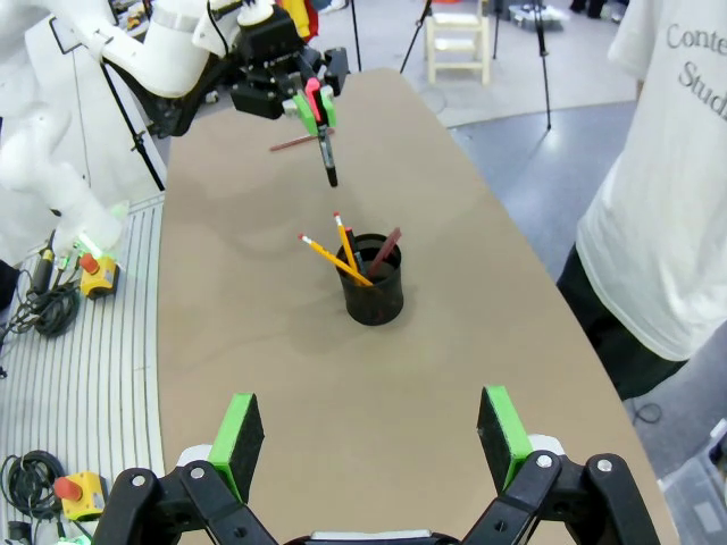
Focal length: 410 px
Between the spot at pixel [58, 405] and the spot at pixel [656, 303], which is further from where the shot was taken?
spot at pixel [58, 405]

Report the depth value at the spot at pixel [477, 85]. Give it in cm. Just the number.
258.7

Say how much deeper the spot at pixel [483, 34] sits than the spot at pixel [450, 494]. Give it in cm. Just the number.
189.3

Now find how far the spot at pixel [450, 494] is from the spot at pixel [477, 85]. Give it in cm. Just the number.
279.8

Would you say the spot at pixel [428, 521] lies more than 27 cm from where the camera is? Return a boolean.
true

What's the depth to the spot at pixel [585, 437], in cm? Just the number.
43.9

